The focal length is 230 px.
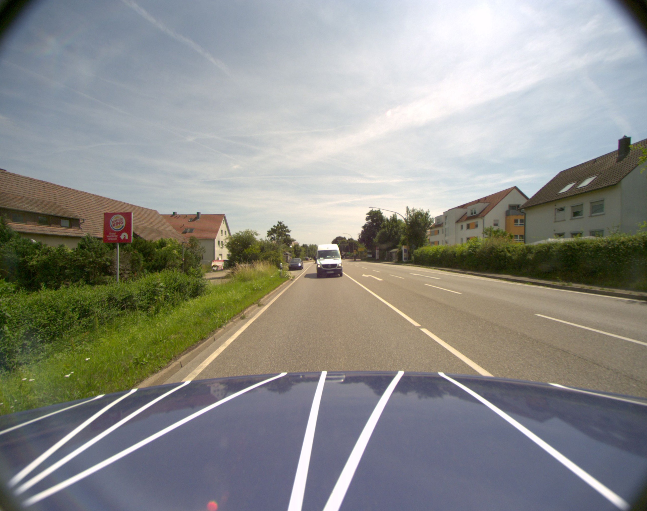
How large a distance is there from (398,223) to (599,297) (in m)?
45.6

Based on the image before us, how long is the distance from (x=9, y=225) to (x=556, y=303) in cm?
2988

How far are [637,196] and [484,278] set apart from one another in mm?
19303

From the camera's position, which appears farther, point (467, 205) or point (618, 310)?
point (467, 205)

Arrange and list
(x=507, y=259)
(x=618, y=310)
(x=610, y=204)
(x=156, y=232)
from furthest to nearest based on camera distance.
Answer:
1. (x=156, y=232)
2. (x=610, y=204)
3. (x=507, y=259)
4. (x=618, y=310)

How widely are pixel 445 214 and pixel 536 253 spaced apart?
46.1 metres

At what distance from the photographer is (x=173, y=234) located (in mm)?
37241

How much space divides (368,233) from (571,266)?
5272 cm

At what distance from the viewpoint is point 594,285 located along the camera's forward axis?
29.5ft

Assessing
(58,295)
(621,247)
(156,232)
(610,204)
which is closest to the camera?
(58,295)

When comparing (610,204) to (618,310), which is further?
(610,204)

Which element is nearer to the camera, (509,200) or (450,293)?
(450,293)

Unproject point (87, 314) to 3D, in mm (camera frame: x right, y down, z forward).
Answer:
(-5708, 1360, 5470)

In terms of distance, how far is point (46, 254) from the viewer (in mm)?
15097

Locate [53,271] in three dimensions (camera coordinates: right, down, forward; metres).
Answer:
(-17.36, 0.84, 14.52)

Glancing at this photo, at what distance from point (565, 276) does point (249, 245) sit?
85.0 ft

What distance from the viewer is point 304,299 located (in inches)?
357

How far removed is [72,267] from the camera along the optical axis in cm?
1503

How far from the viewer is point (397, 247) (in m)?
51.7

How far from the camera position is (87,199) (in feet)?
89.8

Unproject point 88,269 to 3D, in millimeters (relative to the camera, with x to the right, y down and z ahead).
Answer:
(-17281, 852, 16649)

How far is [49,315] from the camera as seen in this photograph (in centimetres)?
485

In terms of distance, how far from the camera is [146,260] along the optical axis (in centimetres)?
2084
